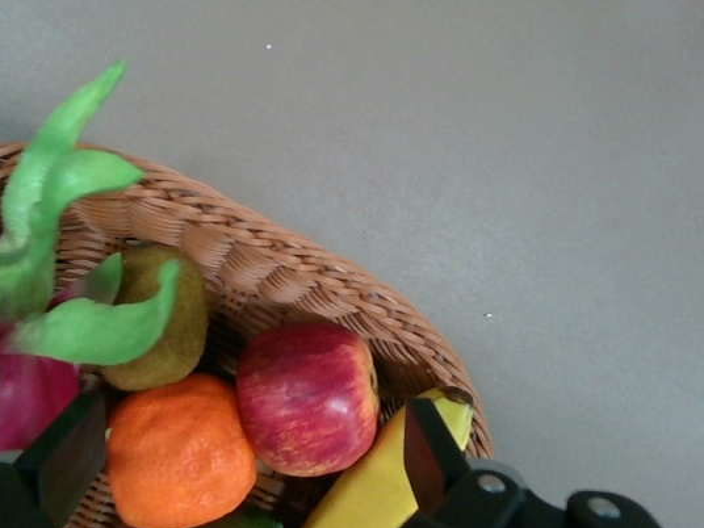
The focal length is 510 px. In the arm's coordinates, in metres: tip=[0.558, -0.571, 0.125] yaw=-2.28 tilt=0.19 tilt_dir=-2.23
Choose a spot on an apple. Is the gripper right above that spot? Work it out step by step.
Apple: at (308, 399)
Where the gripper would land: (236, 360)
Offset right in the image ~ 0.027 m
Offset up in the image ~ -0.011 m
Image right, in the arm's axes = (cos(yaw), sin(yaw)) = (cos(-2.28), sin(-2.28)) = (-0.651, -0.759)
Image up, in the arm's axes = (-sin(yaw), cos(yaw)) = (0.759, -0.651)
Move = offset right * image right + offset up * image up = 0.027 * (-0.651, -0.759) + (-0.011) * (0.759, -0.651) = (-0.026, -0.013) m
Target = tip + move = (0.558, -0.571) + (-0.026, -0.013) = (0.532, -0.584) m
Distance to move = sqrt((-0.026)**2 + (-0.013)**2) = 0.029 m
Lined up (within 0.02 m)? 0.029 >= 0.02, so no
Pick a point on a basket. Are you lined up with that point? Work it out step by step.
Basket: at (271, 277)
Where the gripper would land: (236, 360)
Offset right in the image ~ 0.019 m
Offset up in the image ~ 0.035 m
Image right, in the arm's axes = (cos(yaw), sin(yaw)) = (cos(-2.28), sin(-2.28)) = (-0.651, -0.759)
Image up, in the arm's axes = (-sin(yaw), cos(yaw)) = (0.759, -0.651)
Move = offset right * image right + offset up * image up = 0.019 * (-0.651, -0.759) + 0.035 * (0.759, -0.651) = (0.014, -0.037) m
Target = tip + move = (0.558, -0.571) + (0.014, -0.037) = (0.572, -0.608) m
Distance to move = sqrt(0.014**2 + (-0.037)**2) = 0.040 m
Lined up (within 0.02 m)? 0.040 >= 0.02, so no
